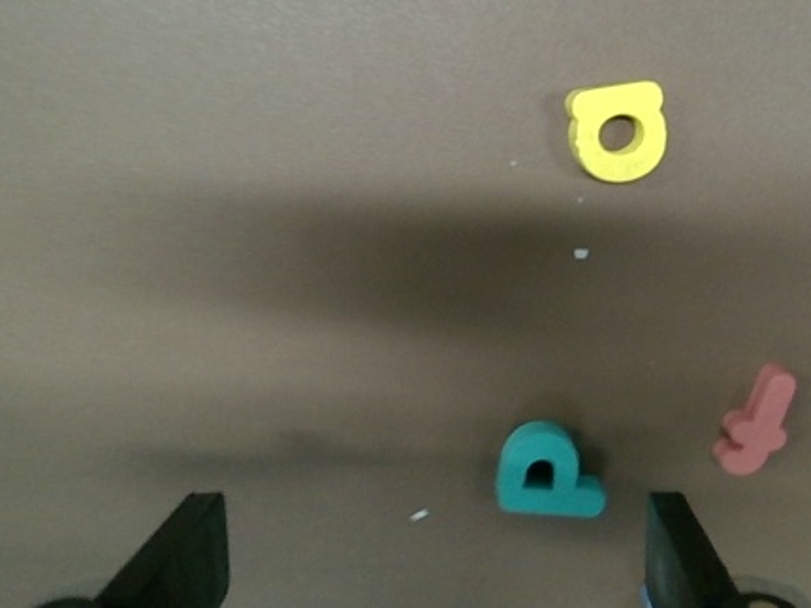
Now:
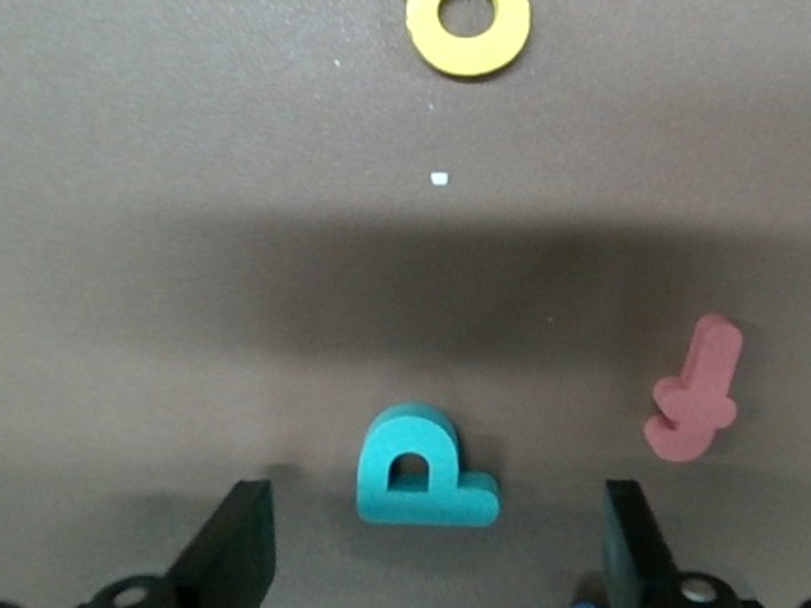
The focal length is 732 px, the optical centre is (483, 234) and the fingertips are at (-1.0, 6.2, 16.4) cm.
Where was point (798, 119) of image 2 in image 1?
out of view
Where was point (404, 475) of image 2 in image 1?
[536, 476]
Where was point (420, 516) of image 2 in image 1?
[544, 508]
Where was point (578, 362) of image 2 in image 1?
[669, 395]
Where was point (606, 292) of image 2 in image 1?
[696, 343]
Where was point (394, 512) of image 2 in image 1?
[525, 504]
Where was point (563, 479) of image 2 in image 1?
[646, 484]
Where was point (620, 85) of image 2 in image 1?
[724, 192]
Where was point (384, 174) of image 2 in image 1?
[538, 247]
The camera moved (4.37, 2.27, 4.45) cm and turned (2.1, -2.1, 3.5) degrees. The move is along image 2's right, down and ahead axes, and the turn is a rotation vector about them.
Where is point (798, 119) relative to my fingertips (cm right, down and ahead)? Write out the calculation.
Same point in image 1: out of view, so can't triangulate
Depth by eye: about 15.9 cm
Right of the camera = (x - centre x) * depth / focal length = (798 - 483) * 15.9 / 732 = 6.8 cm
Down from the camera = (y - centre y) * depth / focal length = (119 - 234) * 15.9 / 732 = -2.5 cm
From the fingertips = (right, down, depth) - fingertips = (6.8, -2.5, 15.9) - (-1.0, 6.2, 16.4) = (7.8, -8.7, -0.5) cm
Is that point where the fingertips would close? no
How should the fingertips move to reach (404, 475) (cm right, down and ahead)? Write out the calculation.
Same point in image 1: (536, 476)
Lens distortion: small
With the camera's turn undone = (536, 476) rotated by (-2.1, 2.1, -3.5) degrees = (580, 502)
Parallax in x = 580 - 404 = 176 px
Pixels from centre = 580 - 483 = 97 px
Depth = (focal length * move right - pixels from centre * move ahead) / parallax = (732 * 4.37 - 97 * 4.45) / 176 = (3198.84 - 431.65) / 176 = 2767.19 / 176 = 15.7 cm
Right of the camera = (x - centre x) * depth / focal length = (404 - 483) * 15.7 / 732 = -1.7 cm
Down from the camera = (y - centre y) * depth / focal length = (475 - 234) * 15.7 / 732 = 5.2 cm
From the fingertips = (right, down, depth) - fingertips = (-1.7, 5.2, 15.7) - (-1.0, 6.2, 16.4) = (-0.7, -1.0, -0.7) cm
Is that point where the fingertips would close? maybe
